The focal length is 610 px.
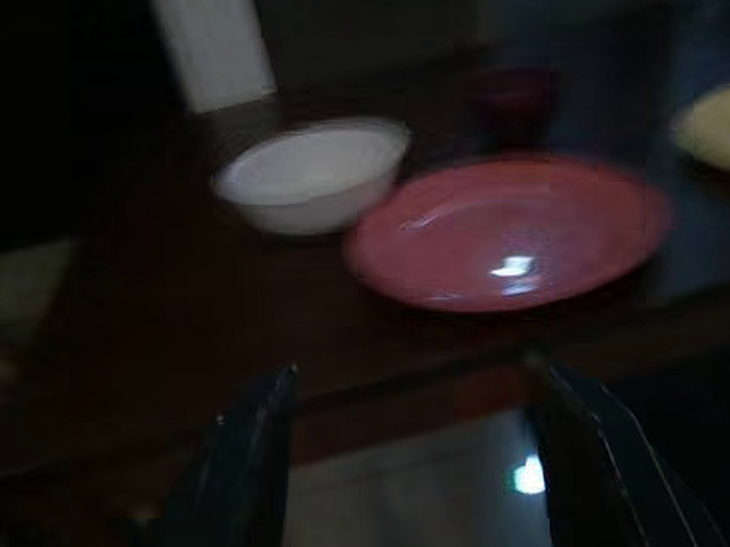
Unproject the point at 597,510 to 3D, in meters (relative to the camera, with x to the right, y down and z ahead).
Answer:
(0.029, 0.030, 0.076)

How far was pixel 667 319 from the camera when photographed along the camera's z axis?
322 millimetres

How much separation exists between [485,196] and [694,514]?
1.312ft

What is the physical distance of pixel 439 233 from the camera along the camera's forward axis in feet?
1.41

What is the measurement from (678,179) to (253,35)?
2.942 feet

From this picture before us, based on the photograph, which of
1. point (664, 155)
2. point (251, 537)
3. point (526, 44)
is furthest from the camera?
point (526, 44)

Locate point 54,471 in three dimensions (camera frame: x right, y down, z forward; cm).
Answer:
(-16.7, 10.6, 32.3)

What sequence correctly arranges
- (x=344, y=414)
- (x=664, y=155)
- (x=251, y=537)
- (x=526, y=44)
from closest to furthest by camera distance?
(x=251, y=537) < (x=344, y=414) < (x=664, y=155) < (x=526, y=44)

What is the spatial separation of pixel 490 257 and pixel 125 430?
0.791 feet

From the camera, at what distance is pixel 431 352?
333 mm

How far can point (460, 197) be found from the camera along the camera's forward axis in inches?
18.12

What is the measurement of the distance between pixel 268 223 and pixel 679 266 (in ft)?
0.88

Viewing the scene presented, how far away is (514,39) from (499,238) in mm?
557

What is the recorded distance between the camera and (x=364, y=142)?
1.668 ft

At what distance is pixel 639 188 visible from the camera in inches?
15.47

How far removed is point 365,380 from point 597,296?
13.6 cm

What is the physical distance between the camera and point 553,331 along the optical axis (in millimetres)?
323

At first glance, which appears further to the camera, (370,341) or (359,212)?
(359,212)

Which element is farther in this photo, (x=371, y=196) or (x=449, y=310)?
(x=371, y=196)

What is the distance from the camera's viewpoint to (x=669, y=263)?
0.35 m

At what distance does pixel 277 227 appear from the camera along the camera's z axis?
0.45 m

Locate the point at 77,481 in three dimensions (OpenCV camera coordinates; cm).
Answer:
(-15.5, 11.2, 32.4)

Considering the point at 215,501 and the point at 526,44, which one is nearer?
the point at 215,501
